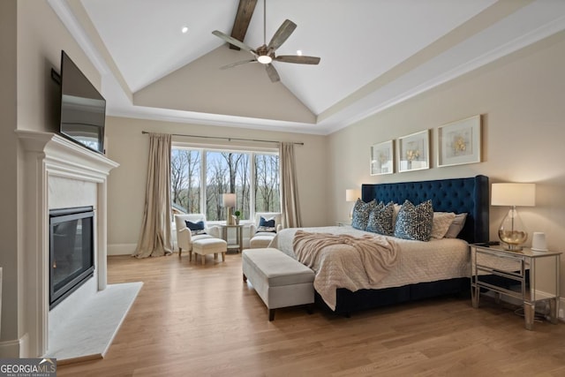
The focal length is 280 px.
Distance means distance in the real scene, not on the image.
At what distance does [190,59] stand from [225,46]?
77 cm

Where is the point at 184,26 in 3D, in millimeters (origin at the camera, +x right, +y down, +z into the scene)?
(-1424, -2337, 4059)

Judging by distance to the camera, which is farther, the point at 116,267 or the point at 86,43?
the point at 116,267

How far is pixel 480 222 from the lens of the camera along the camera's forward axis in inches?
130

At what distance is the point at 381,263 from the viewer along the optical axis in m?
2.87

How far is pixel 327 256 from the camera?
2764mm

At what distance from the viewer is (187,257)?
5488 mm

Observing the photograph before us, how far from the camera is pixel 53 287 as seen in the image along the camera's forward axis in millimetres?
2400

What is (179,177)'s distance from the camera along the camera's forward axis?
246 inches

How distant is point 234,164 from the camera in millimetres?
6660

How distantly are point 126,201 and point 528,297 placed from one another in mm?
6268

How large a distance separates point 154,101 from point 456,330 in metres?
5.58

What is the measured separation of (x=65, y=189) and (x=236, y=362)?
7.17 feet

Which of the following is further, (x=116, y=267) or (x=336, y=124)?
(x=336, y=124)

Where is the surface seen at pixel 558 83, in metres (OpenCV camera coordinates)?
(2.73, -1.04, 2.78)

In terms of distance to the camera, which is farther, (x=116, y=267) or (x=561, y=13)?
(x=116, y=267)

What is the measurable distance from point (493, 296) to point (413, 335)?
5.26ft

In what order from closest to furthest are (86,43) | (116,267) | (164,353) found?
1. (164,353)
2. (86,43)
3. (116,267)

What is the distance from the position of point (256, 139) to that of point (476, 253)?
4801mm

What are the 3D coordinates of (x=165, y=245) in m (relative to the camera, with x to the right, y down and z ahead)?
(-2.37, 1.14, 5.68)

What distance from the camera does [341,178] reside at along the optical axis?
21.3ft

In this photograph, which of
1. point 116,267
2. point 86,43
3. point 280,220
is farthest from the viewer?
point 280,220

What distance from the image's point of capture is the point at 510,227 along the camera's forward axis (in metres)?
3.13
